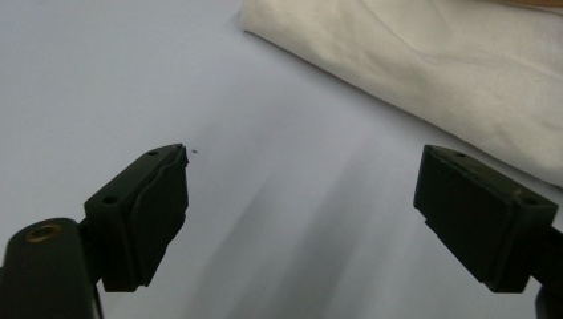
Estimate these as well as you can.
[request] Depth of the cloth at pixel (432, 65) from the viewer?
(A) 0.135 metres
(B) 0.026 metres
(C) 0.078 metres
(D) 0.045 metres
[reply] (A) 0.135 metres
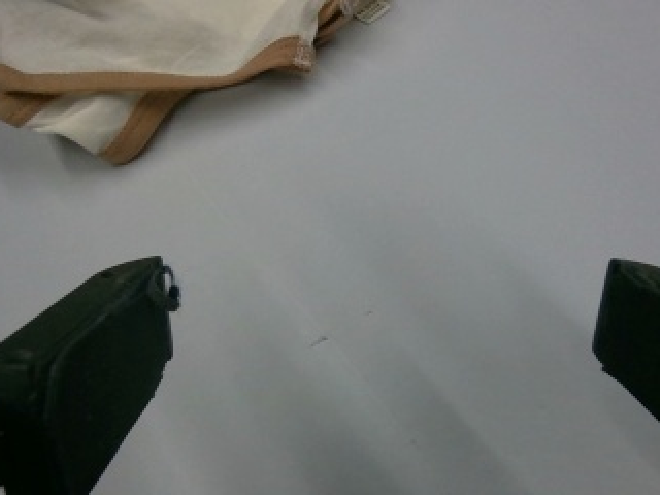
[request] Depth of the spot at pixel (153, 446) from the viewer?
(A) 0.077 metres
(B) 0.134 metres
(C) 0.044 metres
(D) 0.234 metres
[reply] (B) 0.134 metres
